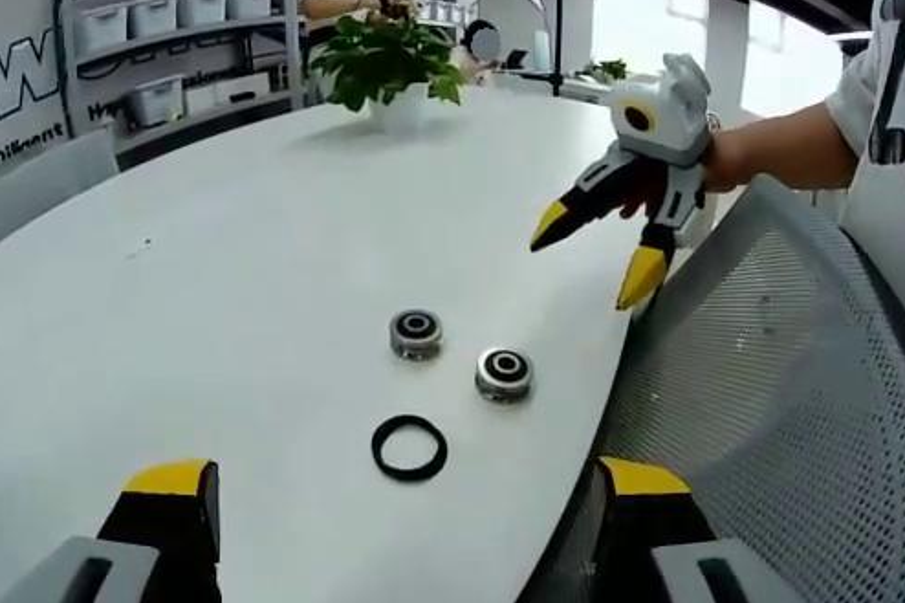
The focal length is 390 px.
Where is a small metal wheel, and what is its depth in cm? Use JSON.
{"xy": [504, 378], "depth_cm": 26.1}
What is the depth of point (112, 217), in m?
0.570
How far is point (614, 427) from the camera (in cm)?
26.7
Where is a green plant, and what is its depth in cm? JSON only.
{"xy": [374, 57], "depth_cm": 76.1}
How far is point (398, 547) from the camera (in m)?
0.181
